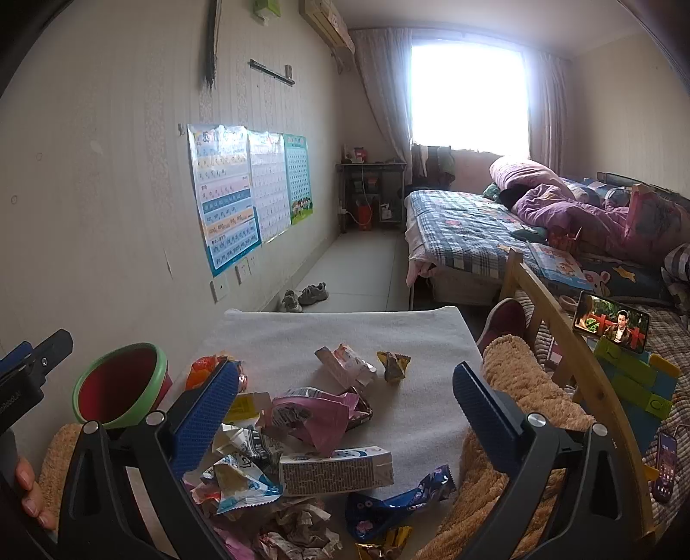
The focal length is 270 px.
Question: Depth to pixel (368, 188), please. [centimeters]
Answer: 276.5

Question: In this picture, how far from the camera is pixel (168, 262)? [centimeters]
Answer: 70.5

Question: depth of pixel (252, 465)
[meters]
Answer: 0.216

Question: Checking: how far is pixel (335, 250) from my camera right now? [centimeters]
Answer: 227.4

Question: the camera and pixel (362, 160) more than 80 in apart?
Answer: Yes.

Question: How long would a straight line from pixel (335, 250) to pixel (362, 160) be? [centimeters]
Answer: 117.5

